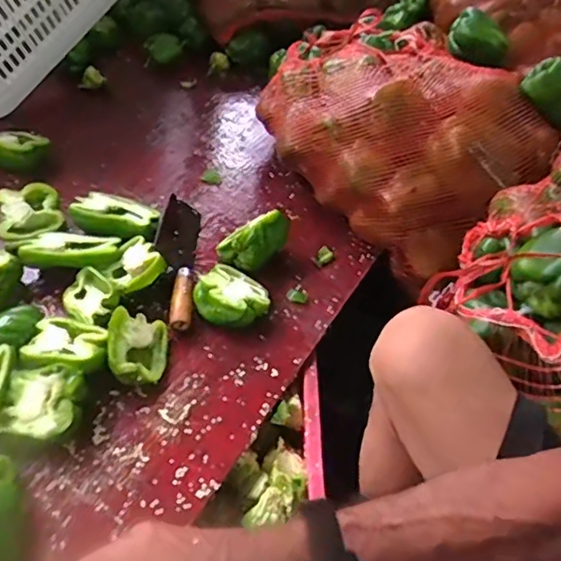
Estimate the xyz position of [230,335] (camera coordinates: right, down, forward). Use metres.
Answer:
(-0.063, 0.070, 0.717)

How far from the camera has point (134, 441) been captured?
62.3 centimetres

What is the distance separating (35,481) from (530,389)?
499 mm

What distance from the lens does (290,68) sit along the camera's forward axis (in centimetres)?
82.8

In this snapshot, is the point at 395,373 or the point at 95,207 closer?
the point at 395,373

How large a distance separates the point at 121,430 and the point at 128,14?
85.9 centimetres

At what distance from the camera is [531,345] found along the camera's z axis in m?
0.53

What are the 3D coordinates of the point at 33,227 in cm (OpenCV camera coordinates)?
(-34.5, -7.4, 77.8)

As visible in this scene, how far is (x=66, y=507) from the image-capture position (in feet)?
1.89

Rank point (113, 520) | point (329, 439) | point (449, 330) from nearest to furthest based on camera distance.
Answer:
point (449, 330)
point (113, 520)
point (329, 439)

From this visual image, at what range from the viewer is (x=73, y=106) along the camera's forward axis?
3.269 ft

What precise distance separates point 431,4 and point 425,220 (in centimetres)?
70.8

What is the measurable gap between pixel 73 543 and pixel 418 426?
0.35 metres

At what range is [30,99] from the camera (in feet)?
3.22

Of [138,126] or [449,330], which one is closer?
[449,330]

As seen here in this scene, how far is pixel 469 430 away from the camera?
459mm

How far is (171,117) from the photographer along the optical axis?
3.307 ft

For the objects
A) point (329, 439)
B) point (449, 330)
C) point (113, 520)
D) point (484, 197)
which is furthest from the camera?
point (329, 439)

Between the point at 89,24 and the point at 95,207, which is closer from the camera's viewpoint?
the point at 95,207

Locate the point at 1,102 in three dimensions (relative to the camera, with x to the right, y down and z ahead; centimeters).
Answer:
(-47.8, -30.4, 94.1)

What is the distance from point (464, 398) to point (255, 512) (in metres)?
0.27

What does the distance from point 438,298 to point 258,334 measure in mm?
231

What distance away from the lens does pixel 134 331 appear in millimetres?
663
